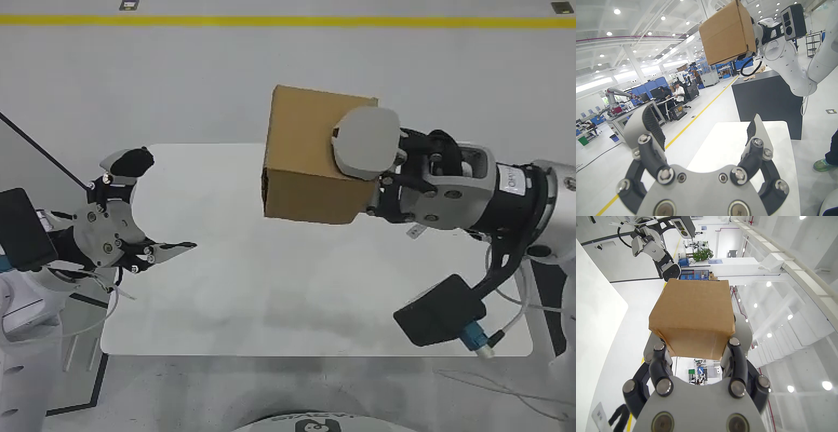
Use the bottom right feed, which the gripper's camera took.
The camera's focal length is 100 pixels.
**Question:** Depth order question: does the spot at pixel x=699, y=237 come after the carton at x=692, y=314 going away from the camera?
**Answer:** yes

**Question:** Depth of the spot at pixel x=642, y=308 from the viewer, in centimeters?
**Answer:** 206.8 cm

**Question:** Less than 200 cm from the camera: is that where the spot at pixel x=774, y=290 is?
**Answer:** no

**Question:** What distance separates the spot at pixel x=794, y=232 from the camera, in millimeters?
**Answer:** 3473 mm

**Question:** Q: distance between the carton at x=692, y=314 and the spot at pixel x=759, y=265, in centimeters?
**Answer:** 618.9 cm

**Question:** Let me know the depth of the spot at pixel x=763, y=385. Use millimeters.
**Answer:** 68 mm

